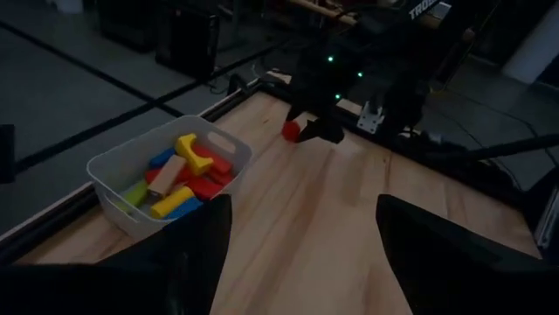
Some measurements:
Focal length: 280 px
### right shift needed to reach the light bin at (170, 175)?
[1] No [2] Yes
1

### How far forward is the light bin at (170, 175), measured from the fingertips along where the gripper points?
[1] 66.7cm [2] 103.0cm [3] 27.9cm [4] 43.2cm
3

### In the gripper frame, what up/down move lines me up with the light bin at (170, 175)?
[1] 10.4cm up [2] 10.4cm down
2

